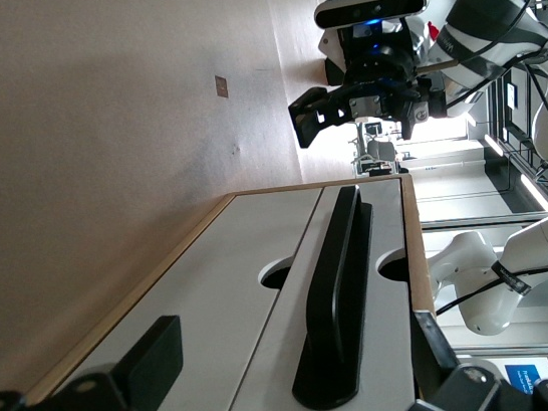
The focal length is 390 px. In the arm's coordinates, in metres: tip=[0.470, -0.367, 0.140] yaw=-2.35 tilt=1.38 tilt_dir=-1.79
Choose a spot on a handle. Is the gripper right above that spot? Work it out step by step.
Handle: pixel (336, 311)
Spot straight below the gripper: (14, 332)
Offset right in the picture ≈ 0.016 m
Offset up in the picture ≈ 0.006 m
Picture right, in the arm's axes = (cos(yaw), sin(yaw)) = (cos(-2.35), sin(-2.35)) = (-0.703, -0.711)
Picture up, in the arm's axes = (-sin(yaw), cos(yaw)) = (0.711, -0.703)
Move = offset right × picture right + offset up × picture up = 0.016 × (-0.703, -0.711) + 0.006 × (0.711, -0.703) = (-0.007, -0.016) m
Target = tip + move = (0.470, -0.367) + (-0.007, -0.016) = (0.463, -0.383) m
Length of the move = √((-0.007)² + (-0.016)²) = 0.017 m
Lined up (within 0.02 m)? 0.017 < 0.02, so yes
